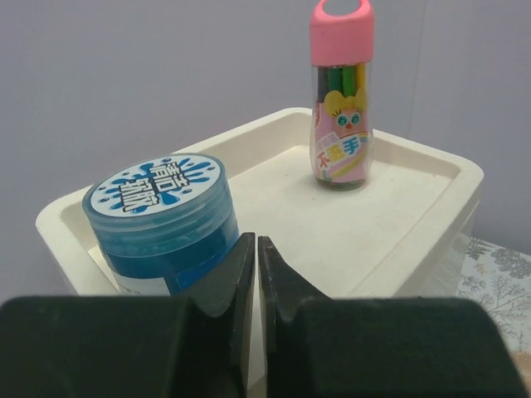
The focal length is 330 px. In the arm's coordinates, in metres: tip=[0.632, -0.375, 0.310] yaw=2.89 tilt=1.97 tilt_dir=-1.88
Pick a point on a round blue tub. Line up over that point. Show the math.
Round blue tub: at (162, 219)
Where the gripper would land: (265, 306)
Gap right in the image ≈ -0.032 m
Gap up in the image ≈ -0.019 m (as if seen from straight overhead; perspective puts the point's pixel above the landing spot)
Image right, in the arm's axes = (cos(yaw), sin(yaw)) = (cos(2.89), sin(2.89)) = (-0.969, 0.249)
Image up, in the arm's axes = (-sin(yaw), cos(yaw)) = (-0.249, -0.969)
Move = gap right × image right + gap up × image up = -0.032 × (-0.969, 0.249) + (-0.019) × (-0.249, -0.969) = (0.036, 0.010) m
New position = tip + move = (0.632, -0.375) + (0.036, 0.010) = (0.668, -0.365) m
Distance to move = √(0.036² + 0.010²) = 0.037 m
Lined up before the move (within 0.02 m)? 0.037 ≥ 0.02, so no
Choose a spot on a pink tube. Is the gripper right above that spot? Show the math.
Pink tube: at (342, 99)
Where the gripper would land: (265, 306)
Gap right in the image ≈ 0.064 m
Gap up in the image ≈ 0.108 m
Image right, in the arm's axes = (cos(yaw), sin(yaw)) = (cos(2.89), sin(2.89)) = (-0.969, 0.249)
Image up, in the arm's axes = (-sin(yaw), cos(yaw)) = (-0.249, -0.969)
Move = gap right × image right + gap up × image up = 0.064 × (-0.969, 0.249) + 0.108 × (-0.249, -0.969) = (-0.089, -0.089) m
New position = tip + move = (0.632, -0.375) + (-0.089, -0.089) = (0.543, -0.464) m
Distance to move = √((-0.089)² + (-0.089)²) = 0.126 m
Lined up (within 0.02 m)? 0.126 ≥ 0.02, so no
